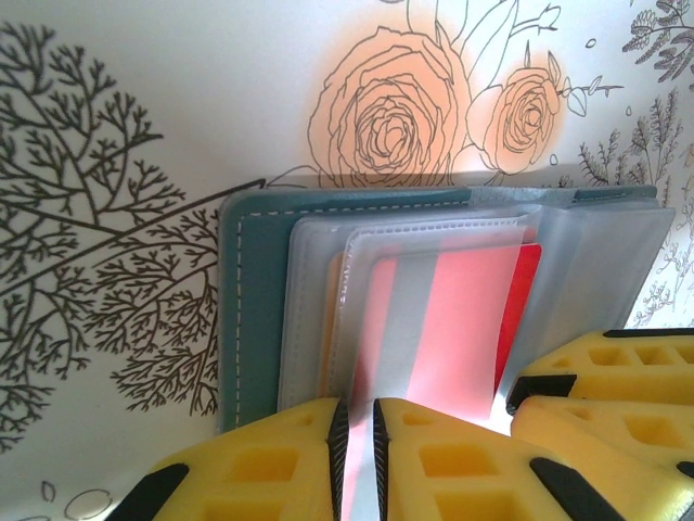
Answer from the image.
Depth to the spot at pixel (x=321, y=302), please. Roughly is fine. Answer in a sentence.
The camera is 3 inches from the spot at pixel (x=321, y=302).
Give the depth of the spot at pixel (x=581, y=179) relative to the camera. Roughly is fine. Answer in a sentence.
I'd estimate 5 inches.
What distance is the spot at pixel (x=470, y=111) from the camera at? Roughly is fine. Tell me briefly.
Roughly 4 inches.
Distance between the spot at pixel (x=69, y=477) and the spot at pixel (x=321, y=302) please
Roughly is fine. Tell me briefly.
About 2 inches.
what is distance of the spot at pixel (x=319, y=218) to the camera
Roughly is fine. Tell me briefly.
Depth: 3 inches.
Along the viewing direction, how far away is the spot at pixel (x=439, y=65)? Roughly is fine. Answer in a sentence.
The depth is 3 inches.
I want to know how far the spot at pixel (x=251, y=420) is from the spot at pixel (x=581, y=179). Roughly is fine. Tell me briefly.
About 5 inches, straight-line.
